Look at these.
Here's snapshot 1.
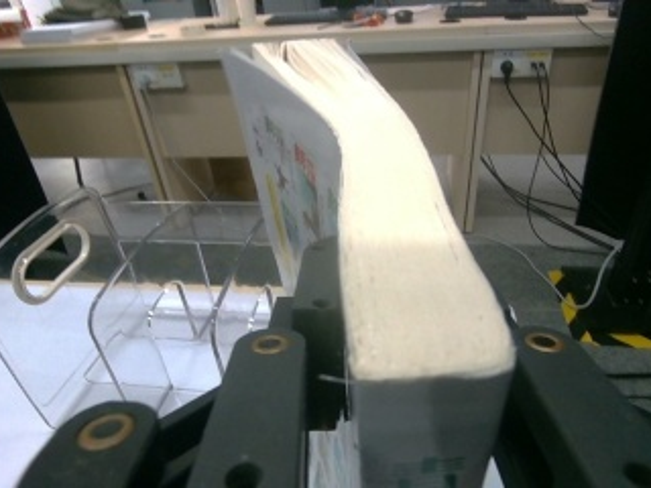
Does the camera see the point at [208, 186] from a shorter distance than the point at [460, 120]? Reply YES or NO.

NO

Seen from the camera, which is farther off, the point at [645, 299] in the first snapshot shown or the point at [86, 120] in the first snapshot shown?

the point at [86, 120] in the first snapshot shown

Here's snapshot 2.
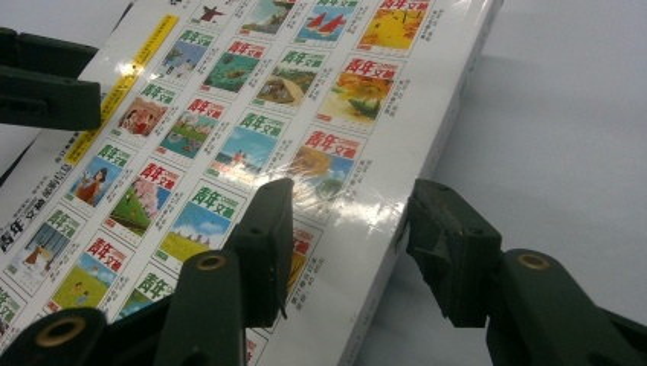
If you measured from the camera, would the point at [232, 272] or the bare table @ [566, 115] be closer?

the point at [232, 272]

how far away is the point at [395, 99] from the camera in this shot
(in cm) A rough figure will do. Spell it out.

twelve centimetres

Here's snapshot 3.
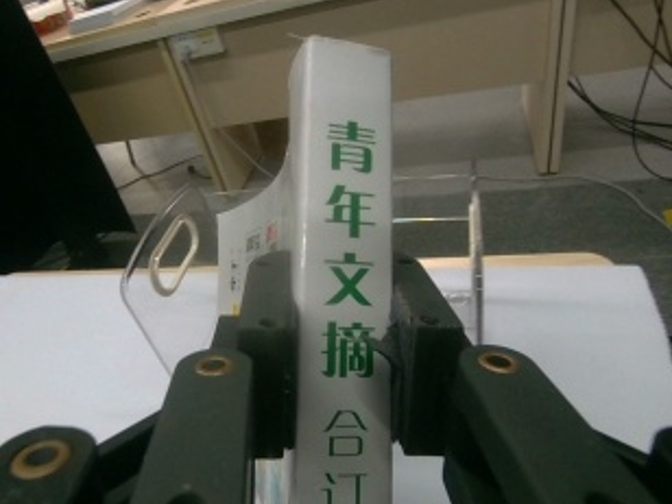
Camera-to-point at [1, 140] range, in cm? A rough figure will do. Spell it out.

one hundred thirty-eight centimetres

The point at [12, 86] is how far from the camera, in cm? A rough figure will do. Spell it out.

one hundred thirty centimetres

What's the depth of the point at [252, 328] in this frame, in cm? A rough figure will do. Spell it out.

seven centimetres

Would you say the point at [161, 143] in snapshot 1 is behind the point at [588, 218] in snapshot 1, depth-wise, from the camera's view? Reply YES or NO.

YES

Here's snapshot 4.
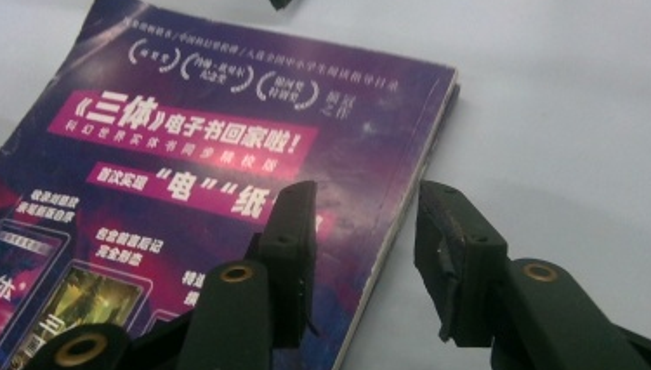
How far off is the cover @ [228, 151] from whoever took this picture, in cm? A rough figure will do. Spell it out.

fifteen centimetres

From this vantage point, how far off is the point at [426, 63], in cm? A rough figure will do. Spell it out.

fifteen centimetres

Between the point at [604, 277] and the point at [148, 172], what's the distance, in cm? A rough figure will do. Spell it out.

seventeen centimetres

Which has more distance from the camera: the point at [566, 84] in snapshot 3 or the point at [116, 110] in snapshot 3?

the point at [116, 110] in snapshot 3

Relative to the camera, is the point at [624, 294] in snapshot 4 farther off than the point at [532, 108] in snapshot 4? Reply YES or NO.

NO

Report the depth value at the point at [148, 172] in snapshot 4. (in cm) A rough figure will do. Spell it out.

sixteen centimetres

